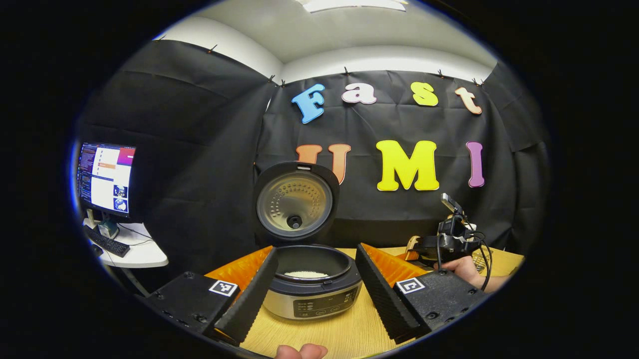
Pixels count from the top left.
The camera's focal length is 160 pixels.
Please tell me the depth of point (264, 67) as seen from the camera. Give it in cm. Estimated at 134.1 centimetres.
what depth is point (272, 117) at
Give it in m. Looks like 1.018 metres.
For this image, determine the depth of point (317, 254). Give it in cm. About 38.1 centimetres.
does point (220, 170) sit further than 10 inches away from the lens yep
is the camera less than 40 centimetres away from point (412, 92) nope
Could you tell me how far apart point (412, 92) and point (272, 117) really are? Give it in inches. I'd say 38.7 inches.
